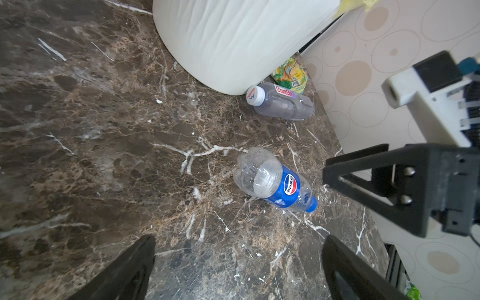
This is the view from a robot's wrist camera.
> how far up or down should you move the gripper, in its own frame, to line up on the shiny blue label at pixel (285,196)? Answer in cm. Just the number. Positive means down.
6.0
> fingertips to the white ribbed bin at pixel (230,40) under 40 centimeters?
yep
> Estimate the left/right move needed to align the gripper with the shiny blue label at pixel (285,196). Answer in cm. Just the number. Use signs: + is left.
-6.4
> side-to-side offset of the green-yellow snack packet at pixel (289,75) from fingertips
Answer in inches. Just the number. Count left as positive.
-5.3
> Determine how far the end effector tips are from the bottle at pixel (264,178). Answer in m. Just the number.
0.116
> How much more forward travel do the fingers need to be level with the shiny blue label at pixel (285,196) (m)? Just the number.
0.107
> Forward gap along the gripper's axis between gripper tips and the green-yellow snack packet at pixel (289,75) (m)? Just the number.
0.394
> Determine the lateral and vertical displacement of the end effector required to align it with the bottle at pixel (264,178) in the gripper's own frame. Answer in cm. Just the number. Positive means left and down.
-3.4, 3.3
